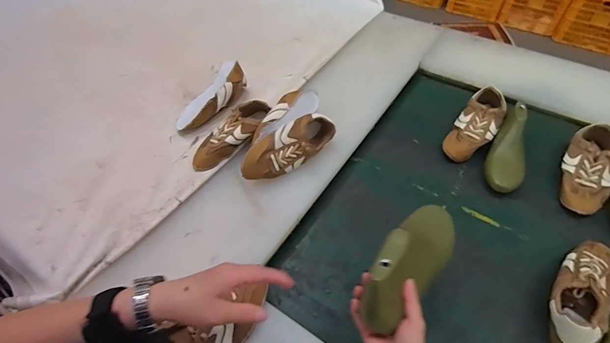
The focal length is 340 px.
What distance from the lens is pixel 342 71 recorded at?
3.400 ft

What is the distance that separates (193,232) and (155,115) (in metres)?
0.409

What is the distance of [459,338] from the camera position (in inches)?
23.46

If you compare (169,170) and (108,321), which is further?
(169,170)

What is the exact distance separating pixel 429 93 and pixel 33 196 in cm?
105.1

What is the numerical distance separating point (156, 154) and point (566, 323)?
0.879 m

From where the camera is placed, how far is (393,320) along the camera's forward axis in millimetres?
417

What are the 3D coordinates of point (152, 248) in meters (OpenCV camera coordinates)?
(-0.295, 0.150, 0.661)

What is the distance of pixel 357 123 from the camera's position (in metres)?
0.906

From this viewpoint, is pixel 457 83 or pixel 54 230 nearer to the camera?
pixel 54 230

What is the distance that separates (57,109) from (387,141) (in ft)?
3.213

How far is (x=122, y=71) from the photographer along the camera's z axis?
1.066 meters

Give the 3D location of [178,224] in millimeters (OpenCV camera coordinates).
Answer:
(-258, 107, 692)

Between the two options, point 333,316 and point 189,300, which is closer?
point 189,300

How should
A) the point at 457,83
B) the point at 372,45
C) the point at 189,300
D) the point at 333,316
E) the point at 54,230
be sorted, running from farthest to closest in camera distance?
the point at 372,45, the point at 457,83, the point at 54,230, the point at 333,316, the point at 189,300

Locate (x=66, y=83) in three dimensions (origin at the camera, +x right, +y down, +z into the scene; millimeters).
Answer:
(-746, -275, 1062)

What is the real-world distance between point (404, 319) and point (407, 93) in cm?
74.5

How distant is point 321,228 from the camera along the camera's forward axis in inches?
29.21

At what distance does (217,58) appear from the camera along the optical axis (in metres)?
1.088

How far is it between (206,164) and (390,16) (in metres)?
0.916

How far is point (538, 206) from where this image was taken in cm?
76.7

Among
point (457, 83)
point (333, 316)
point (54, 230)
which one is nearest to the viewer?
point (333, 316)

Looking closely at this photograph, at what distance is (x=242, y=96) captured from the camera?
0.955 m
